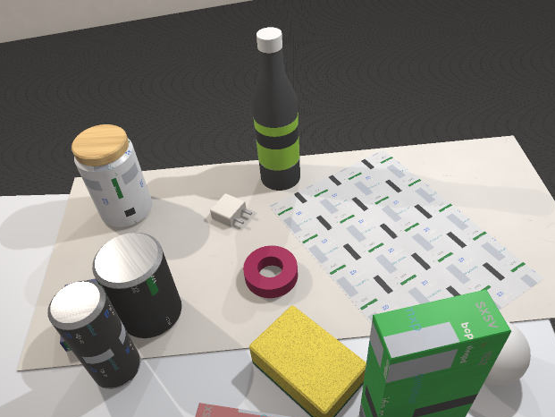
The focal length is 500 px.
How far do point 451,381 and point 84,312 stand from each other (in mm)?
323

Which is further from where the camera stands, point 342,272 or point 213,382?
point 342,272

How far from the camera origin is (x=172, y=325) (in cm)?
59.1

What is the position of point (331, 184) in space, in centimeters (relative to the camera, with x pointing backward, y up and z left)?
(-74.2, 3.5, -7.9)

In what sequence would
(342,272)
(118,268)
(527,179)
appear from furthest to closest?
1. (527,179)
2. (342,272)
3. (118,268)

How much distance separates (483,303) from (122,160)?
45.6cm

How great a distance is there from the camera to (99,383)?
0.54 meters

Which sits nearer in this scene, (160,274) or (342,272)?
(160,274)

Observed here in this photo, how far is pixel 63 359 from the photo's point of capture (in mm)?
576

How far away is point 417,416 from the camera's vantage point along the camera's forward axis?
1.465ft

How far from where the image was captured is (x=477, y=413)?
507mm

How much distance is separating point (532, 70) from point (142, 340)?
7.334 feet

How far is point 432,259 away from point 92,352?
0.41 m

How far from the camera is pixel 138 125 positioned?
214.3cm

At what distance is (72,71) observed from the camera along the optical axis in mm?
2485

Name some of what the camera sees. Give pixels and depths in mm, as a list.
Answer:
- box (431, 359): 365 mm
- can (95, 334): 469 mm

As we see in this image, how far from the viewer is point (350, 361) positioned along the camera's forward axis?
511mm

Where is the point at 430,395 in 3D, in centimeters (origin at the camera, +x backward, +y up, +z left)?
(-41.5, -15.4, -12.6)
